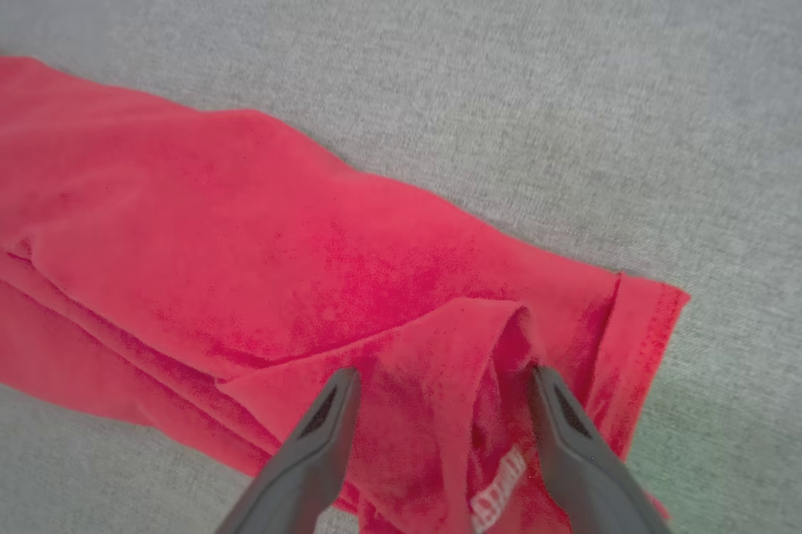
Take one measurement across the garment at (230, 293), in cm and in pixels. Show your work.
Physical size ≈ 11.7 cm
Edge pixels: (170, 436), (299, 132)
Size in pixels = √((299 − 170)² + (436 − 132)²) = 330 px
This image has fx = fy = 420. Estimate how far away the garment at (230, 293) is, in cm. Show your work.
Distance = focal length × physical size ÷ size in pixels = 420 × 11.7 ÷ 330 = 14.9 cm
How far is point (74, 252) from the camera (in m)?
0.150
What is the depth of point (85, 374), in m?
0.159
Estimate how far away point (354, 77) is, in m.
0.163
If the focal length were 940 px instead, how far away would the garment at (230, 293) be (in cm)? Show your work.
Distance = focal length × physical size ÷ size in pixels = 940 × 11.7 ÷ 330 = 33.3 cm
